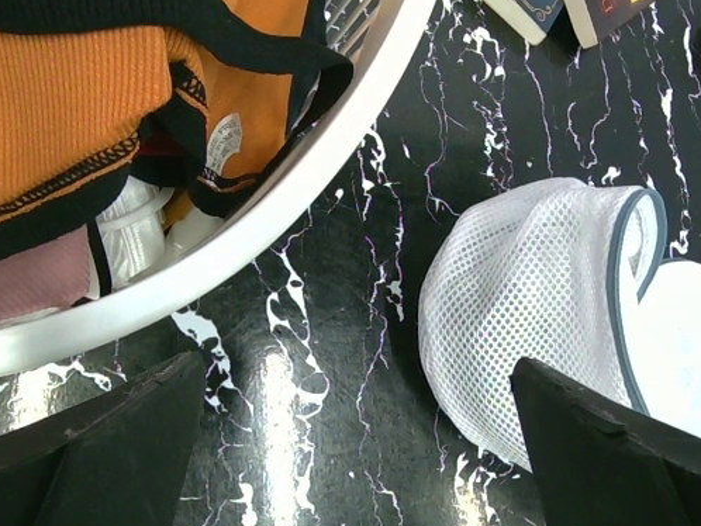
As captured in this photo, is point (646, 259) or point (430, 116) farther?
point (430, 116)

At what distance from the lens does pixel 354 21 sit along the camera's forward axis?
10.57 inches

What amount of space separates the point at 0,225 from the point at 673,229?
47.4 centimetres

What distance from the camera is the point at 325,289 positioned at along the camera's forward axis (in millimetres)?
341

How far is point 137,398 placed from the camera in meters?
0.105

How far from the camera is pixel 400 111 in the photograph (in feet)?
1.247

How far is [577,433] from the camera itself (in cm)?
9.9

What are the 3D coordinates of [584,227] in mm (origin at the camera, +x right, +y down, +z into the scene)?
(117, -18, 271)

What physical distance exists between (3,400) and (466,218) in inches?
10.48

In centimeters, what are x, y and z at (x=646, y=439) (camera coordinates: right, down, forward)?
(4.7, 2.8, 8.4)

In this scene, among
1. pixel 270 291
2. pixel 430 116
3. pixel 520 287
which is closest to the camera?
pixel 520 287

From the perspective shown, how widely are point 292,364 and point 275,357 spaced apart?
0.036ft

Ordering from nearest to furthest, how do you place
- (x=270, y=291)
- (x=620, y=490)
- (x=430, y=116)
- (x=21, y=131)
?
(x=620, y=490) → (x=21, y=131) → (x=270, y=291) → (x=430, y=116)

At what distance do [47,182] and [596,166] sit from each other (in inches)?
15.77

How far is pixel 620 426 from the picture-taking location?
9.0 centimetres

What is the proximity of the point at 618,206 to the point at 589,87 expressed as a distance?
0.220 meters

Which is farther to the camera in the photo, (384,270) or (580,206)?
(384,270)

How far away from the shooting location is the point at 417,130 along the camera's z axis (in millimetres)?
383

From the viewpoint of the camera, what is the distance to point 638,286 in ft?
1.095

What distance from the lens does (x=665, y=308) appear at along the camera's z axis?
1.359 feet

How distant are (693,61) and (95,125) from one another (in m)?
0.538

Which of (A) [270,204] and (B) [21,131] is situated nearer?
(B) [21,131]

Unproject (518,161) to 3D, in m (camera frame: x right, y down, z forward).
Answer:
(0.125, -0.076, 0.408)
